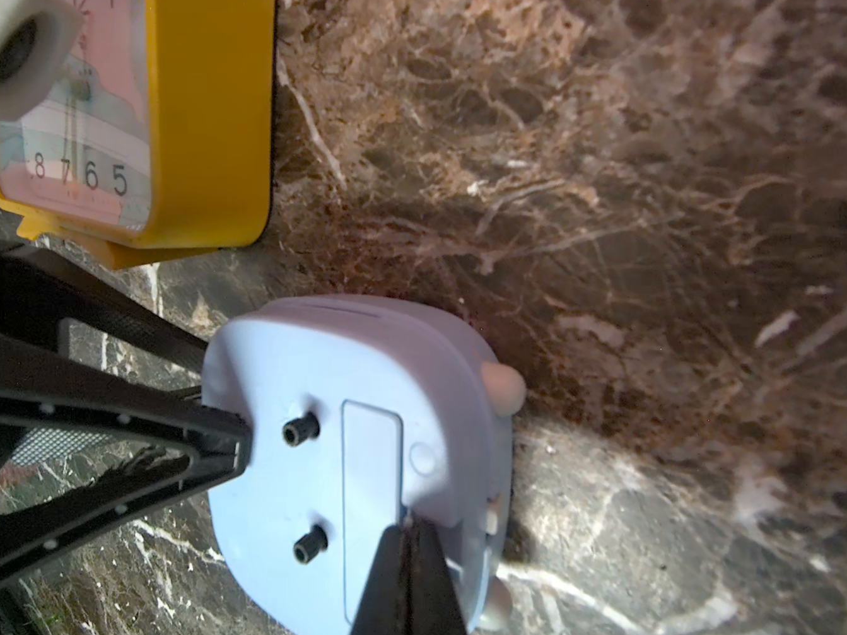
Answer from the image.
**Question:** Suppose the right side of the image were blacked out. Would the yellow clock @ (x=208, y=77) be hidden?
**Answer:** no

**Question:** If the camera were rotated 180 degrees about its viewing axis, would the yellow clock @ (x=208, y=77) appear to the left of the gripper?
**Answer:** no

